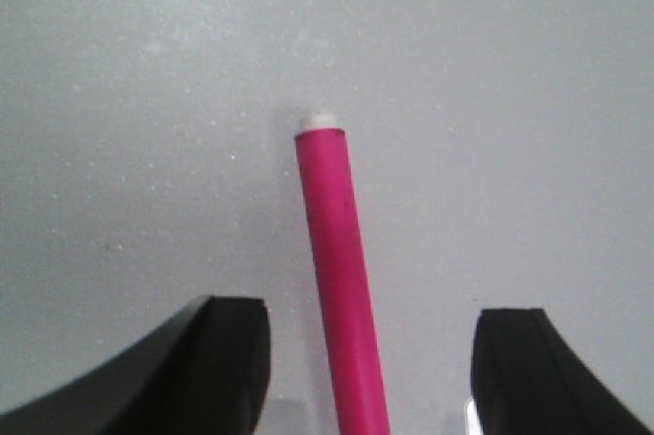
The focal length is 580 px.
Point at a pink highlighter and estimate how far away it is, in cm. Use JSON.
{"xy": [321, 142], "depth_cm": 17.3}
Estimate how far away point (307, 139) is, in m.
0.174
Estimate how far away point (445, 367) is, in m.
0.189
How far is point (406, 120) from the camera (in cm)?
19.3
